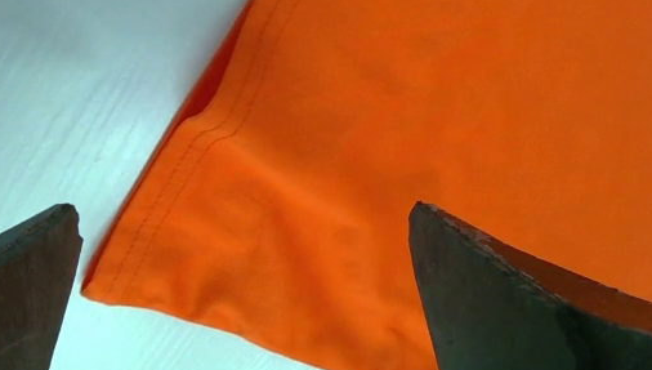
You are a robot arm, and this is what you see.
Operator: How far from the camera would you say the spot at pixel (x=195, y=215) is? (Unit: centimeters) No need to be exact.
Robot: 23 centimeters
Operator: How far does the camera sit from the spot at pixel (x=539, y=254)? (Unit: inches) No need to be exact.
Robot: 12 inches
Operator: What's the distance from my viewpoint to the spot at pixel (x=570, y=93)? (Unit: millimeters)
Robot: 259 millimeters
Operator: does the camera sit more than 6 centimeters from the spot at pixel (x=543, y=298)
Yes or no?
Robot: yes
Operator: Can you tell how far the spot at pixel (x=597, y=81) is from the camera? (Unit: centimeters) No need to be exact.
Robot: 26 centimeters
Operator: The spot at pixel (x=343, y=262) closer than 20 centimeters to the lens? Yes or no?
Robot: no
